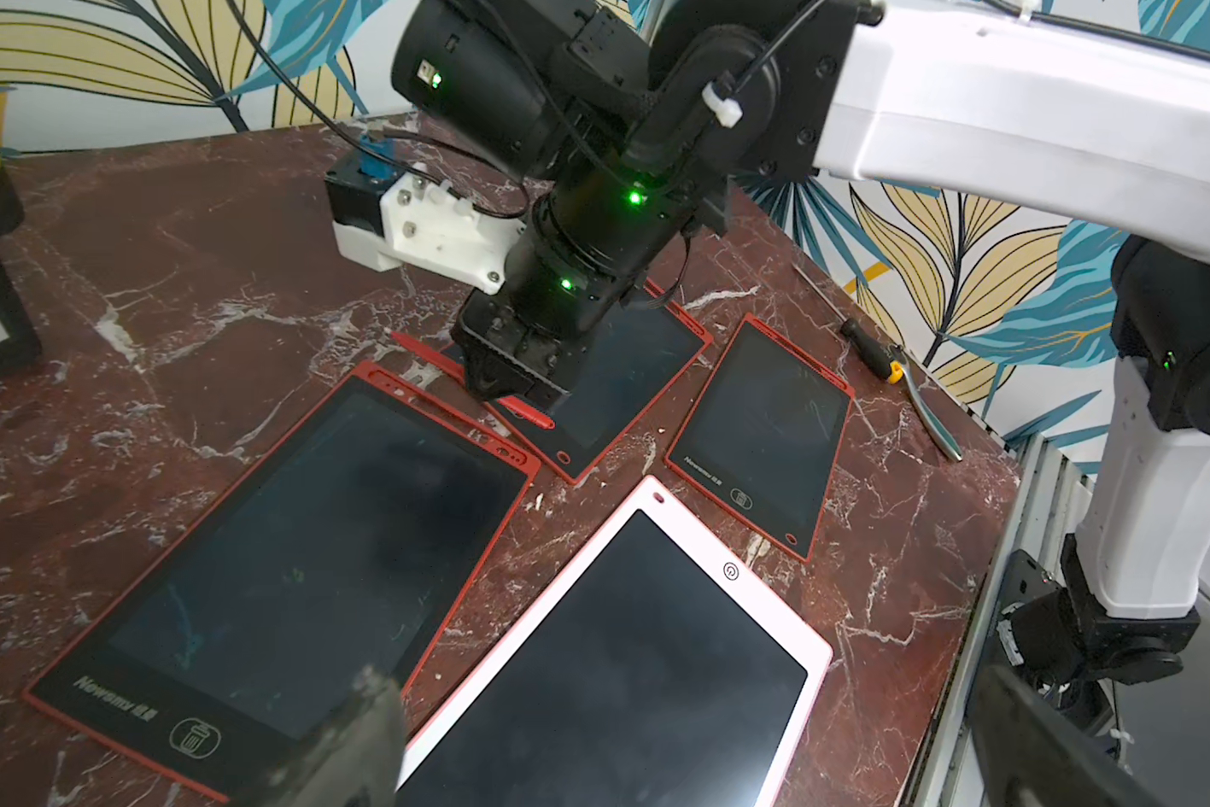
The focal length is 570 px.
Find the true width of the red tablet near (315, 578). 12.2 centimetres
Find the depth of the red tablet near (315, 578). Its depth is about 32.3 centimetres.
